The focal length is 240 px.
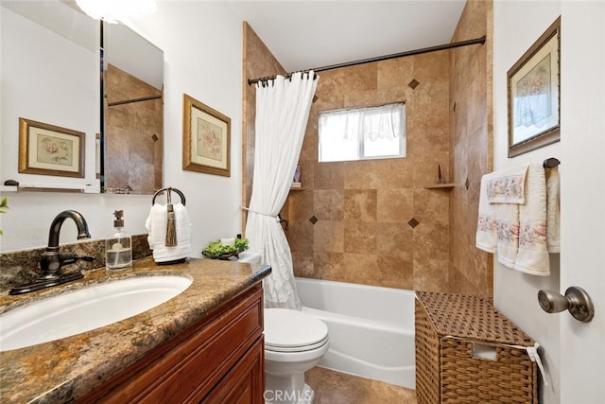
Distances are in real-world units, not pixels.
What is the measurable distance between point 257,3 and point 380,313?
287 centimetres

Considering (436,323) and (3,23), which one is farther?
(436,323)

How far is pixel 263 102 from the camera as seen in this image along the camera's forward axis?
6.40 feet

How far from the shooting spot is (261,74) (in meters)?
2.18

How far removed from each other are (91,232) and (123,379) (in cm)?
73

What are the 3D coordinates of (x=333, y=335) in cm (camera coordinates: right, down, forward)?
(23, 98, 174)

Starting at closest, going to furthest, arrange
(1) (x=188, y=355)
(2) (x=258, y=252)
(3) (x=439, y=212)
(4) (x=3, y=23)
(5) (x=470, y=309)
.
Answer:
(1) (x=188, y=355) → (4) (x=3, y=23) → (5) (x=470, y=309) → (2) (x=258, y=252) → (3) (x=439, y=212)

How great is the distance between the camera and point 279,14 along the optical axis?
1.87 meters

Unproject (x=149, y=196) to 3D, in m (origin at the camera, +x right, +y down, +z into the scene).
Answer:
(-0.76, -0.03, 1.17)

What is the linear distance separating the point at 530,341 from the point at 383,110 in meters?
2.13

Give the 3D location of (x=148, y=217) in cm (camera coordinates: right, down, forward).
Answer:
(-72, 7, 111)

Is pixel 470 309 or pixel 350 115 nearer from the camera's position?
pixel 470 309

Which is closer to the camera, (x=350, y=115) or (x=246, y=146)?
(x=246, y=146)

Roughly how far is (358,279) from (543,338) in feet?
5.26

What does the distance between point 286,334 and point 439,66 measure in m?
2.66

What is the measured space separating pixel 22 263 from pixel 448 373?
169 cm

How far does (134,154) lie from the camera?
1.10 metres

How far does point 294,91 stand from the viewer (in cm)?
185

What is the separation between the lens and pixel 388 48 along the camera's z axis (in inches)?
91.5

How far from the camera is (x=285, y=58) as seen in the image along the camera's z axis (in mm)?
2484

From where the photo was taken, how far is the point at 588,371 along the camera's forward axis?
43 cm

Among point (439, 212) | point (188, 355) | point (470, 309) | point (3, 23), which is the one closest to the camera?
point (188, 355)

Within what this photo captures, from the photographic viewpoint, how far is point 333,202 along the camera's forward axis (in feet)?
8.52
